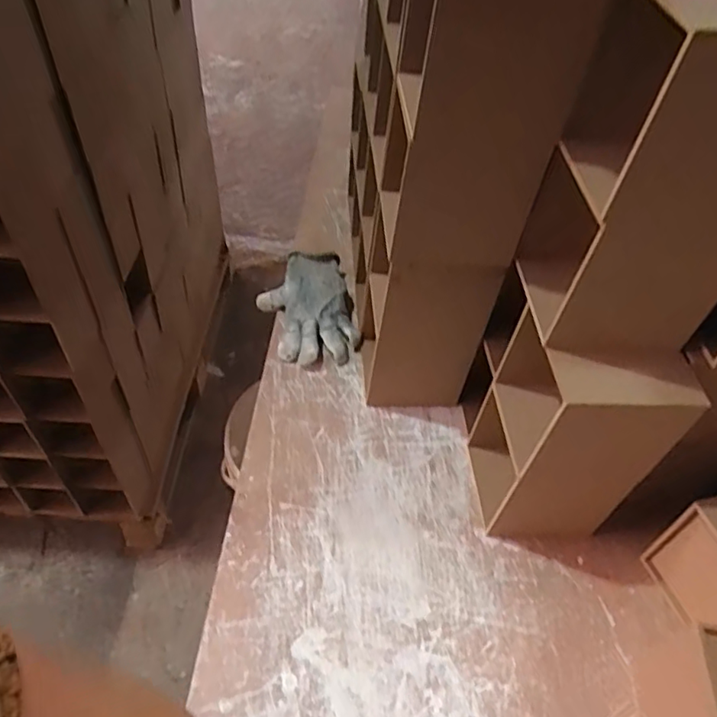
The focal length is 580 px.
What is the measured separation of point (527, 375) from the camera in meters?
0.55

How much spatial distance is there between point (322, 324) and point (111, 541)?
0.87m

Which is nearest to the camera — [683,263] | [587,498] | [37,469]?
[683,263]

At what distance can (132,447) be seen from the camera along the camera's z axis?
111.8 centimetres

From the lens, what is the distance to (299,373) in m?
0.71

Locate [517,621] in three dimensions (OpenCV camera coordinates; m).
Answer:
(0.145, 0.241, 0.529)

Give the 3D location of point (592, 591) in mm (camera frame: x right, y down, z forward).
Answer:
(223, 223, 555)

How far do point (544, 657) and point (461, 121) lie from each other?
0.45 metres

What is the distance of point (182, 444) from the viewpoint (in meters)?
1.35

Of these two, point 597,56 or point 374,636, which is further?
point 374,636

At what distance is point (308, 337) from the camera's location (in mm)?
729

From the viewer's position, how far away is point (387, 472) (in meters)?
0.63

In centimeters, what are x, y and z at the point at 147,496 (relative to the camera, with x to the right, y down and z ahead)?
(-44.2, 29.0, 117.6)

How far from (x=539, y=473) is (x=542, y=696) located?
189mm

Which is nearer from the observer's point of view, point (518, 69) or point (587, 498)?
point (518, 69)

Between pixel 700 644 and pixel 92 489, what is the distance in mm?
1033

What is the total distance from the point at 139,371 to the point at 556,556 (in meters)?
0.88

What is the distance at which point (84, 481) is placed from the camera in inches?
42.56

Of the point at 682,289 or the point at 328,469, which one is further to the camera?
the point at 328,469

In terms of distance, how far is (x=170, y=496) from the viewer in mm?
1296

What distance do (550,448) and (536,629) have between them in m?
0.18

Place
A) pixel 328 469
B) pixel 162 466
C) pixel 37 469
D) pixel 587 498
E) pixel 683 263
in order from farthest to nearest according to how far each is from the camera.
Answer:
pixel 162 466
pixel 37 469
pixel 328 469
pixel 587 498
pixel 683 263

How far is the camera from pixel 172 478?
1.31m
